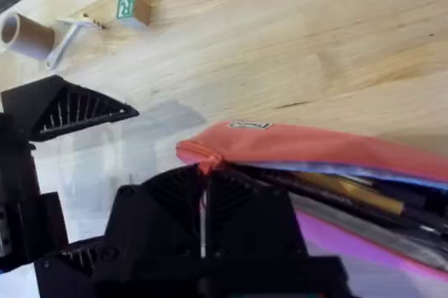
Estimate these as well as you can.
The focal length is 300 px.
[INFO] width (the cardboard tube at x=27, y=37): 5.5 centimeters.
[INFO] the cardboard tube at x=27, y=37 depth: 48.2 centimeters.
